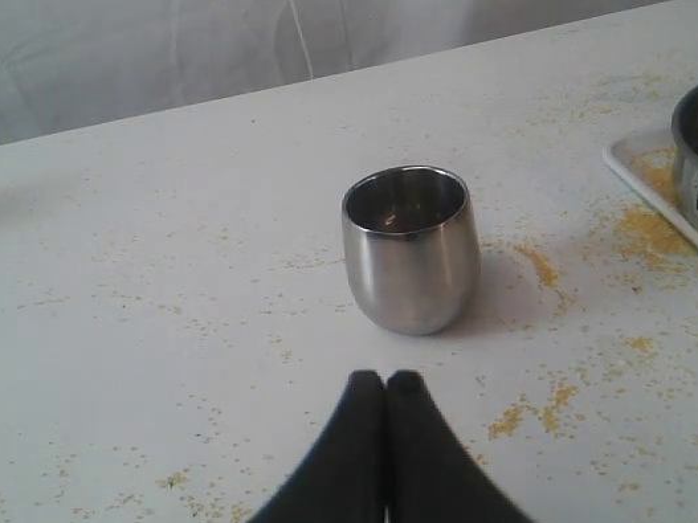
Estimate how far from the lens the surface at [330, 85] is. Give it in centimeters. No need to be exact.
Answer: About 66 centimeters.
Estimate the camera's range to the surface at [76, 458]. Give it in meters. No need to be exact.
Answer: It's roughly 0.33 meters from the lens.
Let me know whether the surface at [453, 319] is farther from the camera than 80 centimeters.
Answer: No.
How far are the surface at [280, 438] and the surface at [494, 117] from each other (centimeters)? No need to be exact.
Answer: The distance is about 36 centimeters.
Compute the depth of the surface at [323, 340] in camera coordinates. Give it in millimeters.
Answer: 363 millimeters or so.
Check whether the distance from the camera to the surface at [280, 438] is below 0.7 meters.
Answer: Yes.
